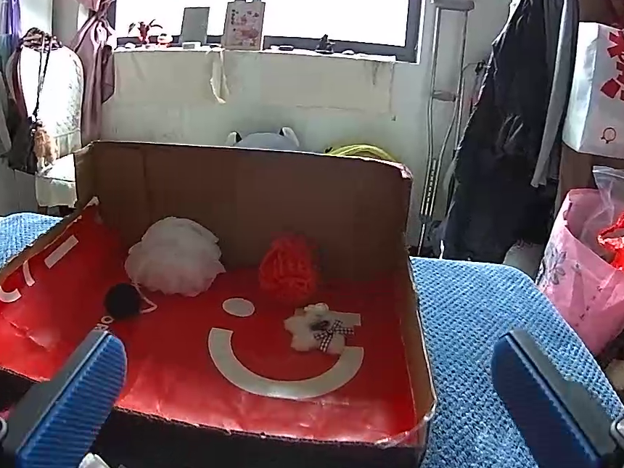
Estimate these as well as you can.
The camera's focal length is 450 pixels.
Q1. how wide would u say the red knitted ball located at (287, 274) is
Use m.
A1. 0.059 metres

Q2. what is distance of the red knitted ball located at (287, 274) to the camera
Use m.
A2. 0.421 metres

